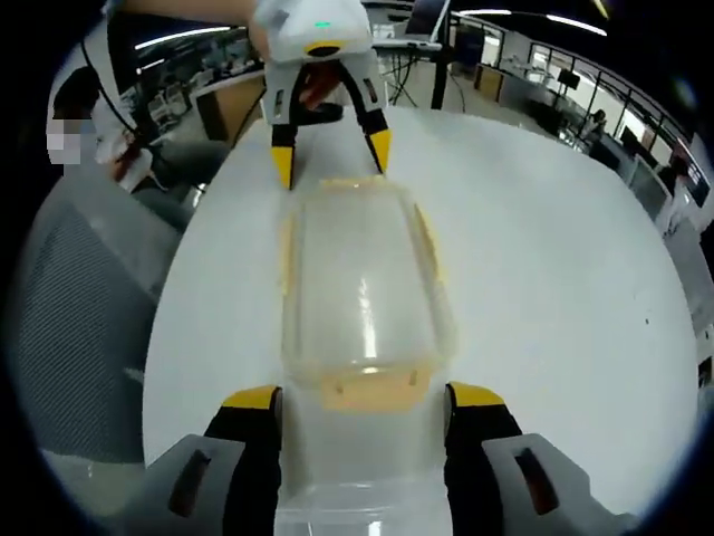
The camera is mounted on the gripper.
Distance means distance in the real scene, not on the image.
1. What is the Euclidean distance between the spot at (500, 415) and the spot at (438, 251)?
I'd say 143 millimetres.
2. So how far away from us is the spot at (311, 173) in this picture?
Somewhere near 250 millimetres.
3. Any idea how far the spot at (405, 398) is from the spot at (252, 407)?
90 millimetres or so.
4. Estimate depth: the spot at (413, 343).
It's about 149 millimetres away.
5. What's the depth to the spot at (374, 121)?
183 millimetres.
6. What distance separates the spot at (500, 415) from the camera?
It's about 68 millimetres away.
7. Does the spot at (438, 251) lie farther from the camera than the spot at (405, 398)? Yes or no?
Yes
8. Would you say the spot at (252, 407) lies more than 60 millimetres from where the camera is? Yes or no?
Yes
